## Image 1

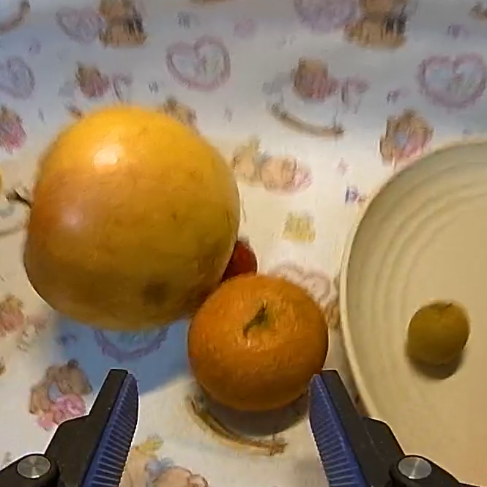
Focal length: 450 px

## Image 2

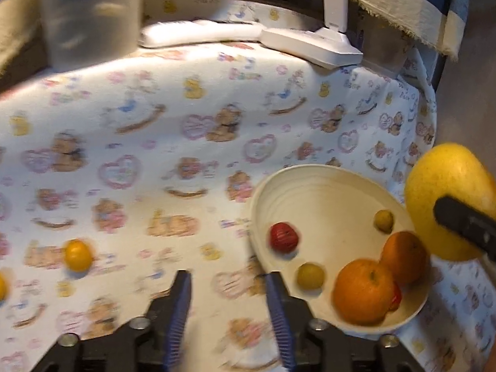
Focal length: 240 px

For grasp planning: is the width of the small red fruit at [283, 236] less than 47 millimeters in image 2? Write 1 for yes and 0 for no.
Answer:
1
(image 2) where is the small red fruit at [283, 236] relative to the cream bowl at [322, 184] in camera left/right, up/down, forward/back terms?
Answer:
65 millimeters to the left, 53 millimeters down and 69 millimeters back.
